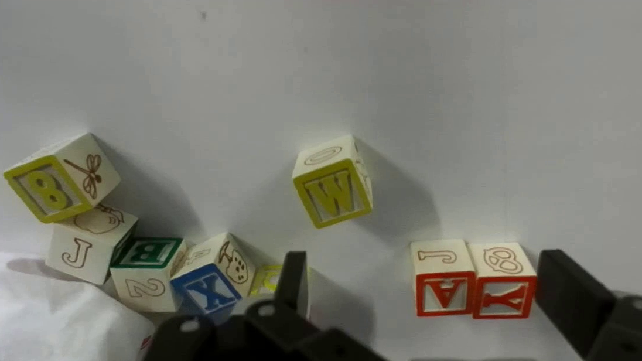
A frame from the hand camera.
Tell me the width of the green-edged block seen at (146, 276) in the real world. Give it in centimetres. -> Roughly 3.2 cm.
Please give distance of the bag seen at (42, 339) from the table seen at (610, 146). Give it in centimetres. -> Roughly 28.6 cm.
Distance between the yellow-edged block seen at (62, 181) and the green-edged block seen at (146, 276) please
Give it in centimetres. -> Roughly 6.0 cm.
